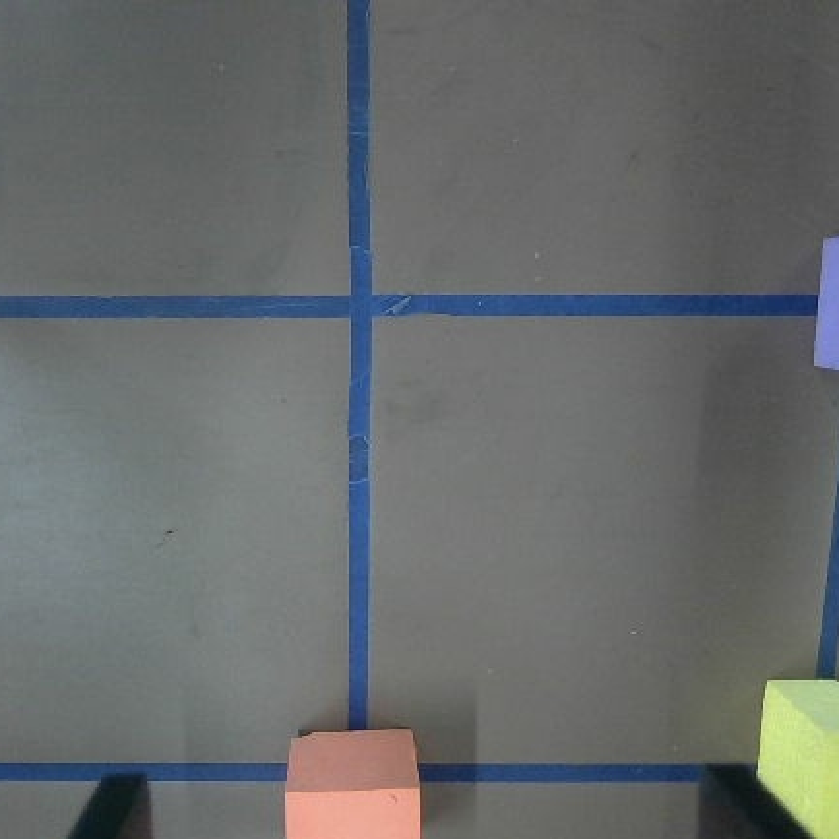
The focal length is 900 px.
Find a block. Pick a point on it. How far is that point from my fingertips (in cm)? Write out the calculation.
Where the fingertips would meet: pixel (421, 795), depth ~ 16.0 cm
Block: pixel (351, 789), depth ~ 40.3 cm
Ahead = object depth - fingertip depth = 40.3 - 16.0 = 24.3 cm
Right of the fingertips ~ -1.5 cm
Down from the fingertips ~ 8.9 cm
Straight-line distance = sqrt(ahead**2 + right**2 + down**2) = sqrt(24.3**2 + (-1.5)**2 + 8.9**2) = 25.9 cm
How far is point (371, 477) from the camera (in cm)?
43.6
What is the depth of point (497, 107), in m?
0.403
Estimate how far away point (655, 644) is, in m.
0.452
